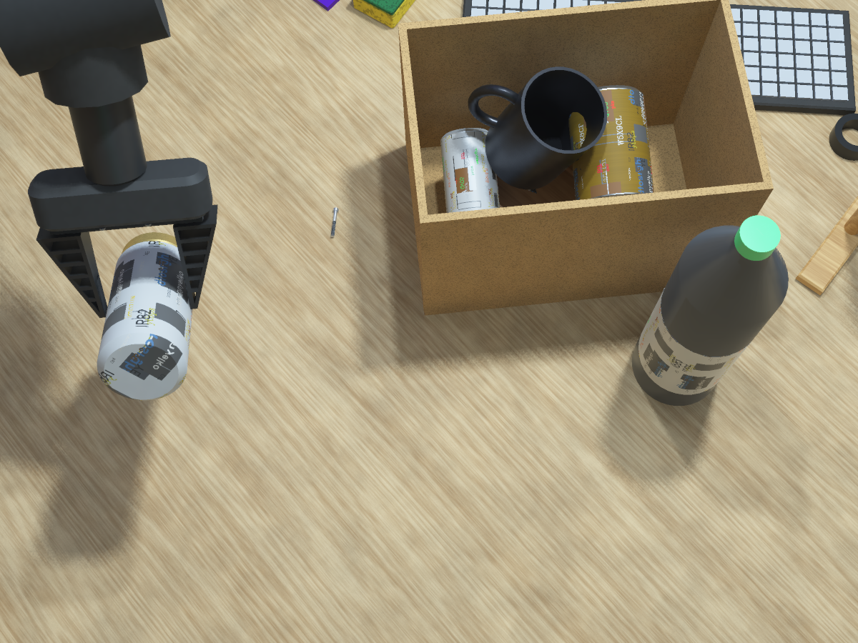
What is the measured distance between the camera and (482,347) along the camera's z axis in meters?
1.10

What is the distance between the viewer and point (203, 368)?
1.10 m

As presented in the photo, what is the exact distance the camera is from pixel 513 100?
98.1 cm

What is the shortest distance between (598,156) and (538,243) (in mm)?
111

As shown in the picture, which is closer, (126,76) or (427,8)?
(126,76)

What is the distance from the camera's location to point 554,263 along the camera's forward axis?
40.17 inches

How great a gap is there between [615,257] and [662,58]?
0.683 feet

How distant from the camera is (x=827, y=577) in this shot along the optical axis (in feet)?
3.34

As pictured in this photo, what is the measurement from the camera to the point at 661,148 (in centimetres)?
117.6

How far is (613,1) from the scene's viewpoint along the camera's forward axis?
4.034 feet

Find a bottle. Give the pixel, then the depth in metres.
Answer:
[711, 310], 0.858 metres

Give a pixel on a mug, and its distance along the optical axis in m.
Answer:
(545,119), 1.082 m

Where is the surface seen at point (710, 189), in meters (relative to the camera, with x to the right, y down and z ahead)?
(0.238, -0.111, 0.917)

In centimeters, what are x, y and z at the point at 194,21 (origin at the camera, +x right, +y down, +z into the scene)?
(-26.8, -34.4, 124.3)

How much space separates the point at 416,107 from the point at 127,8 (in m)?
0.45

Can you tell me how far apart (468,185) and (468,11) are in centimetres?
27.8

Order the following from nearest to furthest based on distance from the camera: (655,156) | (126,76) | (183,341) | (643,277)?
1. (126,76)
2. (183,341)
3. (643,277)
4. (655,156)

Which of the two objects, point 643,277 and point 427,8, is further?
point 427,8

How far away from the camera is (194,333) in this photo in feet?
3.65
